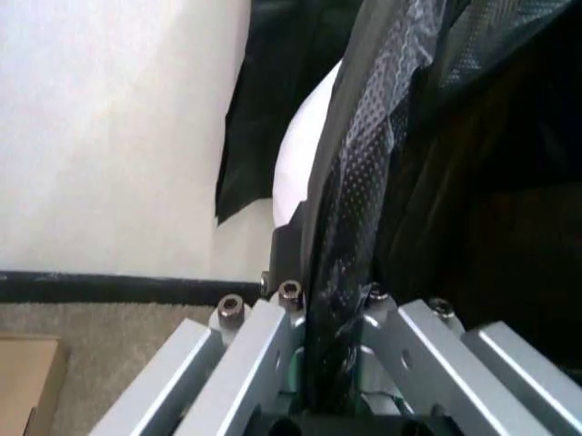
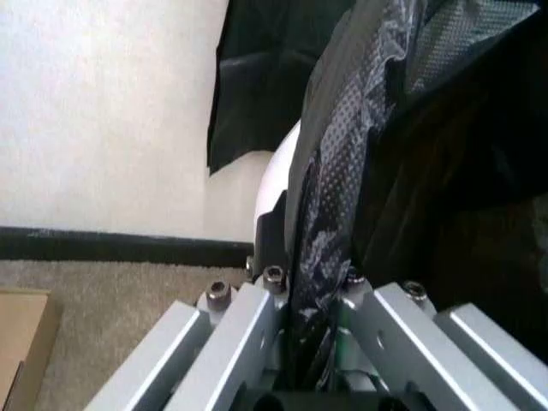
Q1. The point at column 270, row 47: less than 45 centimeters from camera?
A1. yes

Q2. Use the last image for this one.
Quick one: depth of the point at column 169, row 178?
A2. Approximately 40.3 centimeters.

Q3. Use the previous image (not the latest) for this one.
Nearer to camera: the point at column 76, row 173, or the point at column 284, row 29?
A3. Should be the point at column 284, row 29.

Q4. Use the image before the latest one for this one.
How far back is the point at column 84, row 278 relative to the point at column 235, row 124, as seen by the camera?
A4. by 14.3 centimeters

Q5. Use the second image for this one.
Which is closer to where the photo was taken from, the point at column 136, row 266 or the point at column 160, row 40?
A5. The point at column 160, row 40 is nearer.

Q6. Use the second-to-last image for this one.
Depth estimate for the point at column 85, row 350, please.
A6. 44.2 centimeters from the camera.

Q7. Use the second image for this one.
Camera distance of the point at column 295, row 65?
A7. Looks like 31.3 centimeters.

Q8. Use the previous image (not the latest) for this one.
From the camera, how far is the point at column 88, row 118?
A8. That's 33.2 centimeters.

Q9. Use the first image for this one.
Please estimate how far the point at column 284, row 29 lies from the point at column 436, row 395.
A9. Around 27.0 centimeters, point to point.

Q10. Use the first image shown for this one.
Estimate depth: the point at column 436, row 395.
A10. It's roughly 6.7 centimeters from the lens.

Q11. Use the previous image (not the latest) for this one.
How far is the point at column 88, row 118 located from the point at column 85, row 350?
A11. About 27.3 centimeters apart.

